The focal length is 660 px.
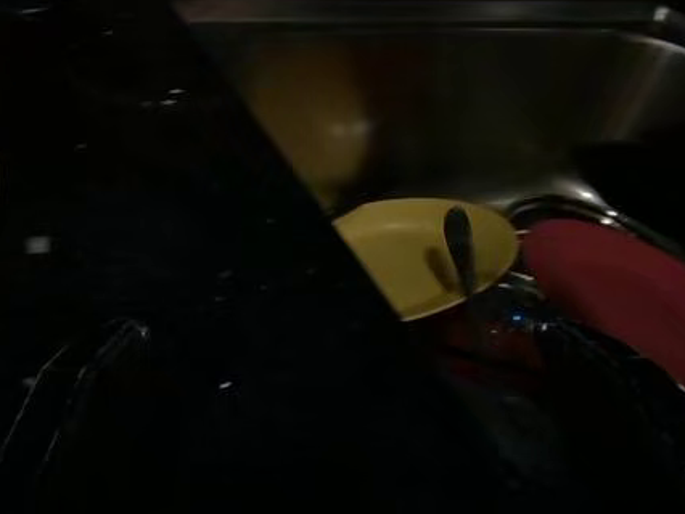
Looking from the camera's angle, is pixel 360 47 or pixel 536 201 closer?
pixel 360 47

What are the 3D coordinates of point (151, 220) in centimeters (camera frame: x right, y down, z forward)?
(-6.9, -1.3, 23.2)

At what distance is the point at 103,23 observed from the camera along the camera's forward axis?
349 mm

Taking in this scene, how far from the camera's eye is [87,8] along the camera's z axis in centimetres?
35.9

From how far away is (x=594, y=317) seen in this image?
20.08 inches

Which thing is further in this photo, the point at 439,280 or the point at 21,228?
the point at 439,280

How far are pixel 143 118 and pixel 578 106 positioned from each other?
0.474 meters

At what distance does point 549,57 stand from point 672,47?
0.119 m

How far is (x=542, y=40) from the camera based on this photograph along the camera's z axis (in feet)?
1.907

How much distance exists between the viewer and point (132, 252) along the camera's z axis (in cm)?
21.6

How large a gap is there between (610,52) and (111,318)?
561mm

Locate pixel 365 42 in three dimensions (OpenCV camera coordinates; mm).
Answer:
(18, -166, 508)

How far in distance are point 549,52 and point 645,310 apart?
9.34 inches

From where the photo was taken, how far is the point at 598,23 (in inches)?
24.03

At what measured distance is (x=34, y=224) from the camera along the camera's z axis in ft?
0.713

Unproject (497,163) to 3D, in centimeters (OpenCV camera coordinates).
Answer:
(14.8, -9.0, 64.0)

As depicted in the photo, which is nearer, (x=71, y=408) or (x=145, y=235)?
(x=71, y=408)

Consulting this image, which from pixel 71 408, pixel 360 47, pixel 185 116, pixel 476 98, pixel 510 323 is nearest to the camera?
pixel 71 408

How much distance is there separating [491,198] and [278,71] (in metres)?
0.258

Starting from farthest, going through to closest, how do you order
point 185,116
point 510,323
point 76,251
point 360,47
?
point 360,47, point 510,323, point 185,116, point 76,251

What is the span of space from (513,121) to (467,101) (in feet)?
0.201

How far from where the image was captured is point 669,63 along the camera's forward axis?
613 millimetres

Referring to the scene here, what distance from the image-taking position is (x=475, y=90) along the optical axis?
580 millimetres
